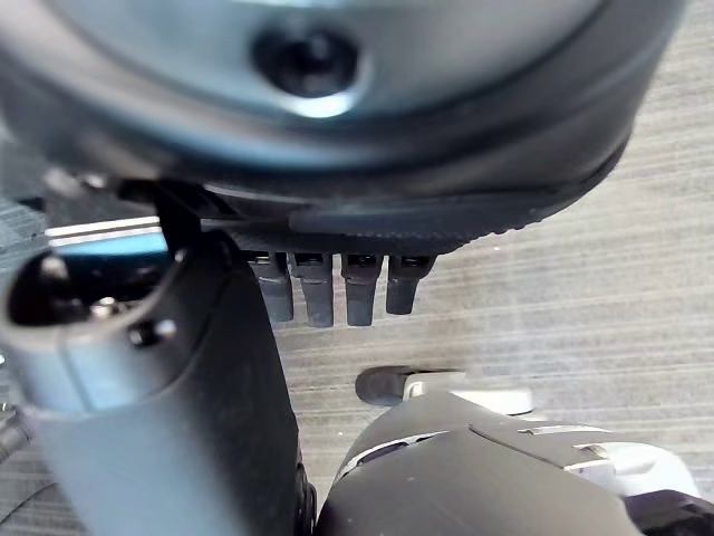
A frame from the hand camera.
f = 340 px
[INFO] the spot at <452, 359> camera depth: 60.2 centimetres
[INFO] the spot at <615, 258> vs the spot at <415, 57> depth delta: 49.4 centimetres
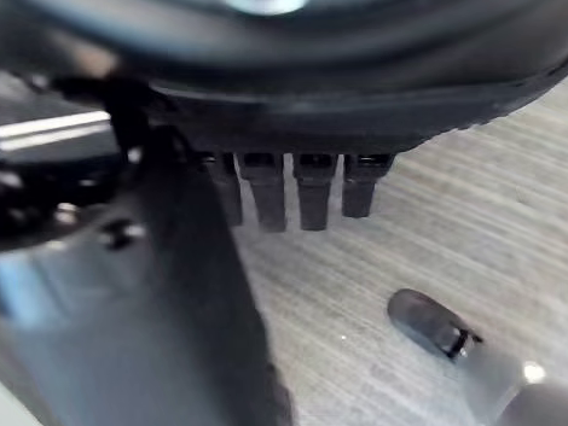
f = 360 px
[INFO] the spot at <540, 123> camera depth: 55.1 centimetres
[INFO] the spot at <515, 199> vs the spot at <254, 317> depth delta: 48.0 centimetres
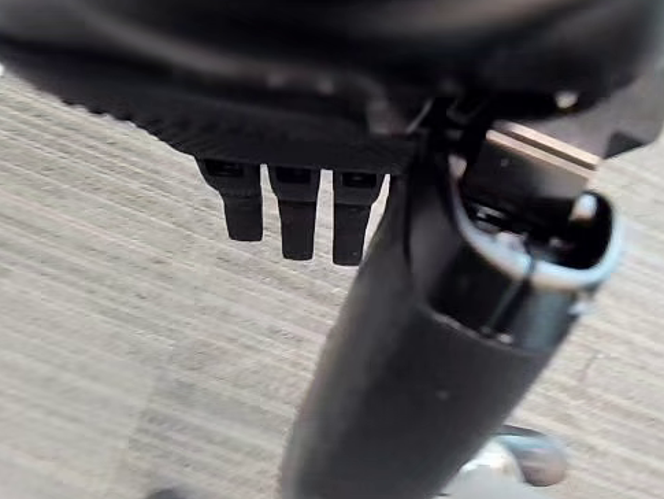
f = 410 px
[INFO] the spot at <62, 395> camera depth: 54.3 centimetres
